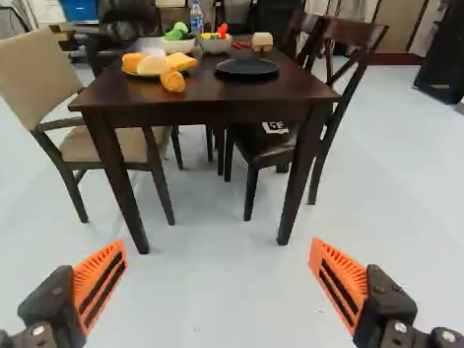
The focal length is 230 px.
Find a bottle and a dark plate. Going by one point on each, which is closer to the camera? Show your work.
Bottle: pixel (196, 19), depth: about 114.4 cm
Dark plate: pixel (242, 66), depth: about 94.1 cm
Comparison: 94.1 < 114.4
Answer: dark plate
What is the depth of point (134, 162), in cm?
97.7
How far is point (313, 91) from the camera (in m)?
0.726
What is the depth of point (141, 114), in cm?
68.3
